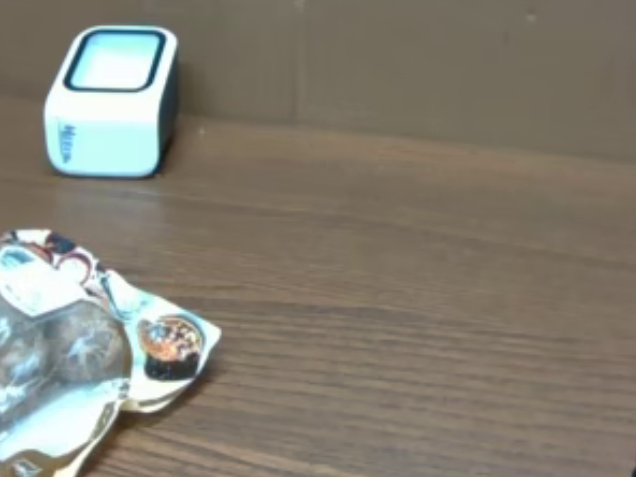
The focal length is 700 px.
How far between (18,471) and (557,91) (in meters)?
0.475

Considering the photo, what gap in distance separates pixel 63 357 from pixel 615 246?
1.168ft

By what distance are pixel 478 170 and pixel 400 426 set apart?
28.8cm

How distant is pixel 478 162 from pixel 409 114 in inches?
2.94

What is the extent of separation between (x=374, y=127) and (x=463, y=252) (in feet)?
0.653

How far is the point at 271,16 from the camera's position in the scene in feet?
1.948

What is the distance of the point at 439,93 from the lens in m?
0.593

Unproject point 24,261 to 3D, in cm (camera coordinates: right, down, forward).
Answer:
(-14.9, 1.1, 35.1)

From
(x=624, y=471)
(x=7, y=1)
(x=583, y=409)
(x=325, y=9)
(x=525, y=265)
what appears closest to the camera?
(x=624, y=471)

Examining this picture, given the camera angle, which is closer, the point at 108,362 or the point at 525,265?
the point at 108,362

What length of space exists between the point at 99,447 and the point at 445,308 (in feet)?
0.672

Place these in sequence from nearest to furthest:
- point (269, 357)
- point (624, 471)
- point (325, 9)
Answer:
point (624, 471) < point (269, 357) < point (325, 9)

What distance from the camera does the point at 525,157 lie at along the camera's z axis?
0.588m

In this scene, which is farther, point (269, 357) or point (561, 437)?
point (269, 357)

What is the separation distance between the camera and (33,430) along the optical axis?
308 millimetres

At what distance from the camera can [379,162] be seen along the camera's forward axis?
1.903ft

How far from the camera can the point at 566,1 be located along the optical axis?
530 mm

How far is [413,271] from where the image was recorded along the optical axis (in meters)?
0.445

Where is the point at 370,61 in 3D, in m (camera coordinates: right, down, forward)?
(0.045, -0.152, 0.593)

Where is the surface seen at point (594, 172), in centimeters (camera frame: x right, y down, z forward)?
(22.3, -5.3, 56.5)

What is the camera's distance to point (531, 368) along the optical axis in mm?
371

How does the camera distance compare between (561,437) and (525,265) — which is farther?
(525,265)

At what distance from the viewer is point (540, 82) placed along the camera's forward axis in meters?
0.567
